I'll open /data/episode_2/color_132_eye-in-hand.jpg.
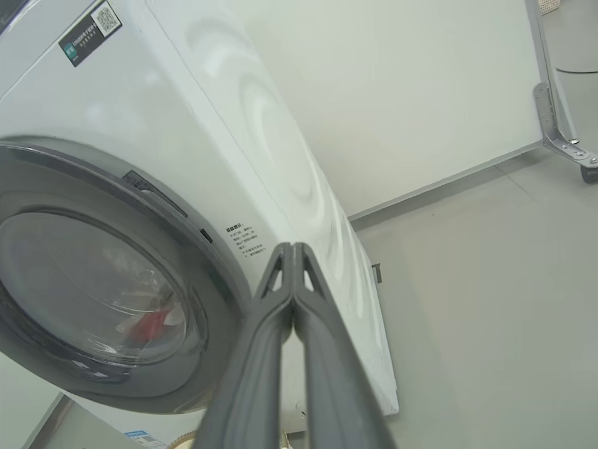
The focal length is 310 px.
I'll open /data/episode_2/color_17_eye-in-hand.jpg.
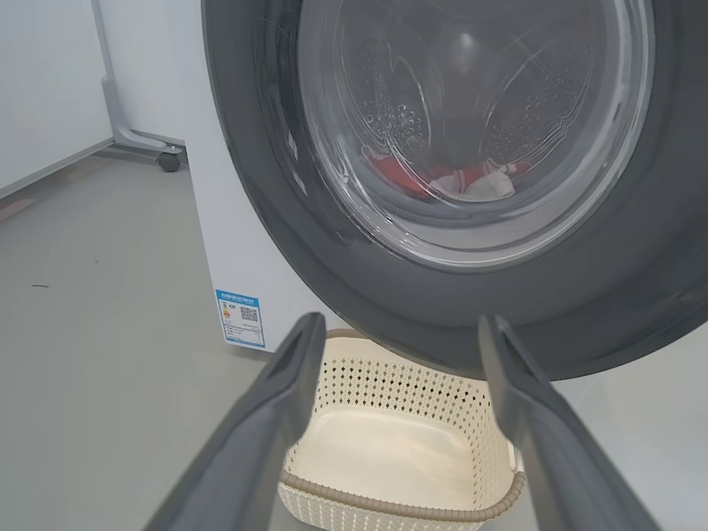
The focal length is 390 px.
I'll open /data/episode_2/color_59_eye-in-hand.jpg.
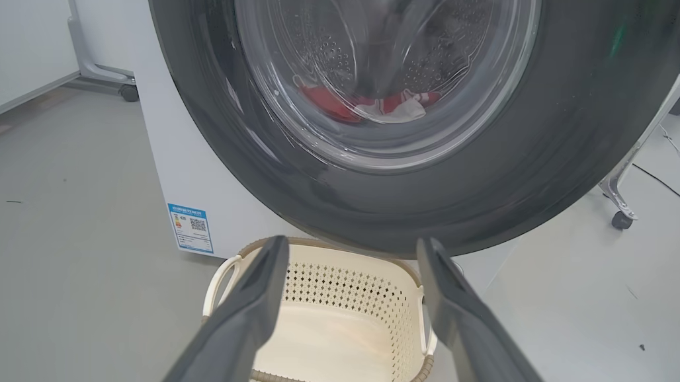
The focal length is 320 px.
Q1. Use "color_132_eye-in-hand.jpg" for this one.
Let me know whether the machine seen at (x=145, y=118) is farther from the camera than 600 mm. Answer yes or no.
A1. No.

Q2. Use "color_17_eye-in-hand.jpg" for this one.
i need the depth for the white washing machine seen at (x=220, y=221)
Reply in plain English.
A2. From the look of it, the white washing machine seen at (x=220, y=221) is 532 mm from the camera.

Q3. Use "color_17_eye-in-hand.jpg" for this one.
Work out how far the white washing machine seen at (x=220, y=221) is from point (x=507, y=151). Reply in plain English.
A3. The distance of the white washing machine seen at (x=220, y=221) from point (x=507, y=151) is about 368 mm.

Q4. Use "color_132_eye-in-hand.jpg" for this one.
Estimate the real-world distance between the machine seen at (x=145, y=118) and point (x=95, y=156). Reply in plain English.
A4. A straight line from the machine seen at (x=145, y=118) to point (x=95, y=156) would be 68 mm long.

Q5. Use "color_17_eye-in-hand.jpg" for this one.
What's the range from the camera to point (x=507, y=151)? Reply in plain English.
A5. The camera depth at point (x=507, y=151) is 426 mm.

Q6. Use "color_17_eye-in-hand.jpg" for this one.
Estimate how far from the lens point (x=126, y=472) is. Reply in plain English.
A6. Measured from the camera, point (x=126, y=472) is 507 mm away.

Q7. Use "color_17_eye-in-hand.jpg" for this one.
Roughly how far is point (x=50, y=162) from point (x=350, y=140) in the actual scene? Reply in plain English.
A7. A straight line from point (x=50, y=162) to point (x=350, y=140) would be 932 mm long.

